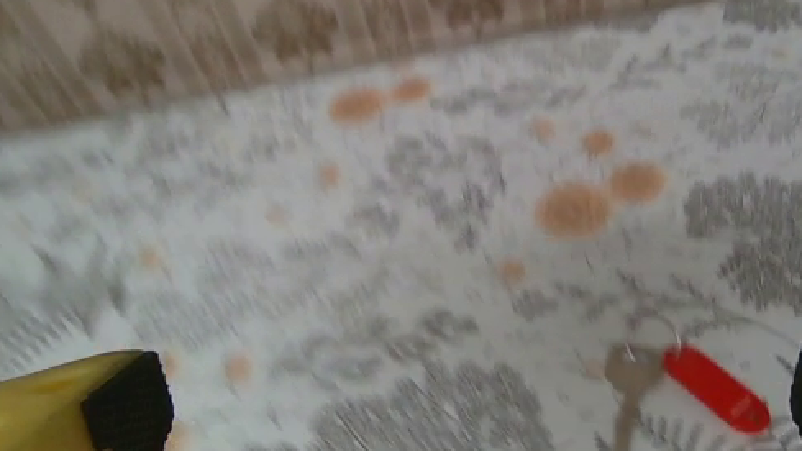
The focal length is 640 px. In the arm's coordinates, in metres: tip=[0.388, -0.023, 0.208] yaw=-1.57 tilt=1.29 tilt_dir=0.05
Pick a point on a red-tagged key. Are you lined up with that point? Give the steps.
Red-tagged key: at (714, 386)
Where the gripper would land if lowered straight down: below the image
Error right in the image ≈ 0.074 m
Error up in the image ≈ 0.087 m
Image right, in the arm's axes = (cos(yaw), sin(yaw)) = (cos(-1.57), sin(-1.57)) = (0.001, -1.000)
Image up, in the arm's axes = (-sin(yaw), cos(yaw)) = (1.000, 0.001)
Move = error right * image right + error up * image up = 0.074 * (0.001, -1.000) + 0.087 * (1.000, 0.001) = (0.087, -0.074) m
Target = tip + move = (0.388, -0.023) + (0.087, -0.074) = (0.475, -0.097) m
Length of the move = sqrt(0.087^2 + (-0.074)^2) = 0.114 m
Lined up (within 0.02 m)? 0.114 >= 0.02, so no
